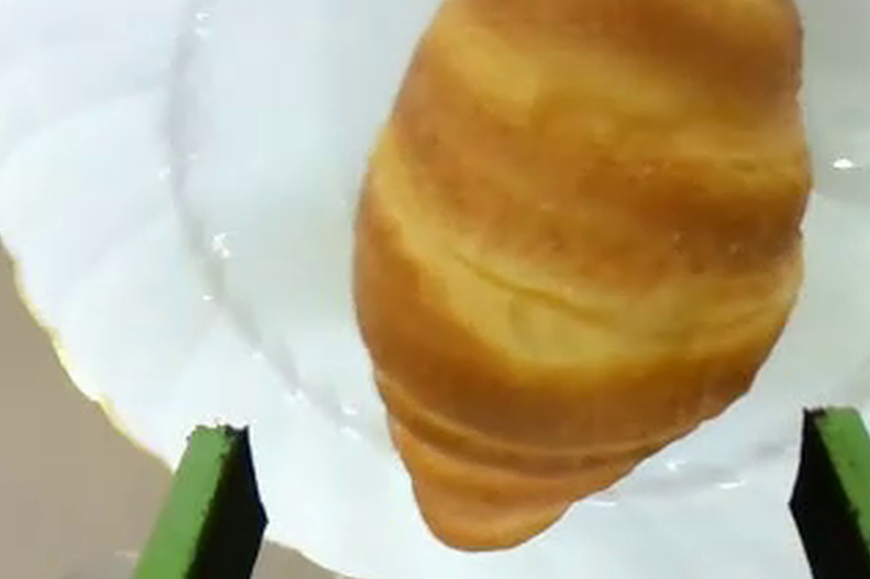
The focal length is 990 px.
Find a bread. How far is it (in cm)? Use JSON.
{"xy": [591, 179], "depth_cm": 12.4}
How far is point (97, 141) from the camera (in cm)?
17.5
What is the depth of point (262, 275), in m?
0.19
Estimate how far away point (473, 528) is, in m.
0.18
